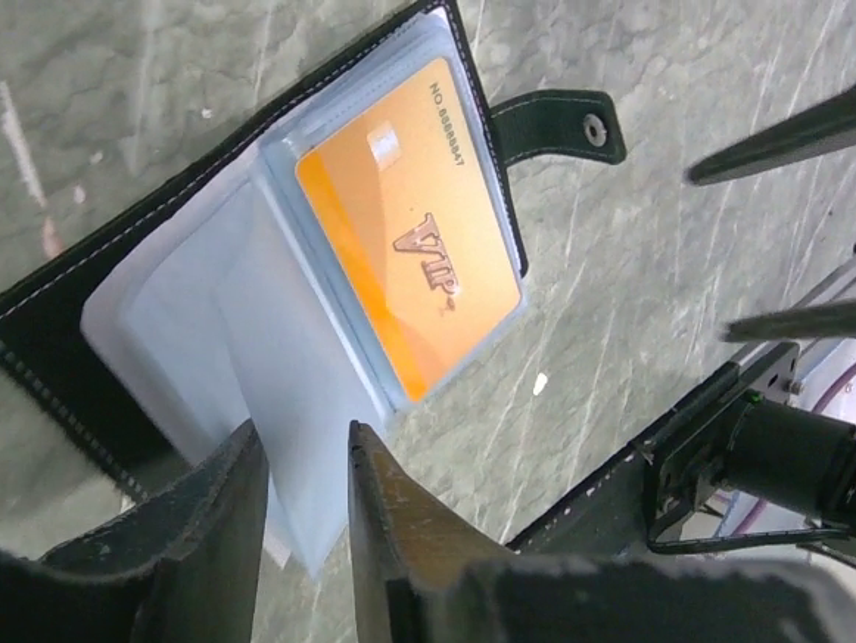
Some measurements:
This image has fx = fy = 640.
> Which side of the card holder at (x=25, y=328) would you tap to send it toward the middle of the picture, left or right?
left
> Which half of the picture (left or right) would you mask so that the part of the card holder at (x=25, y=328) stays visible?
right
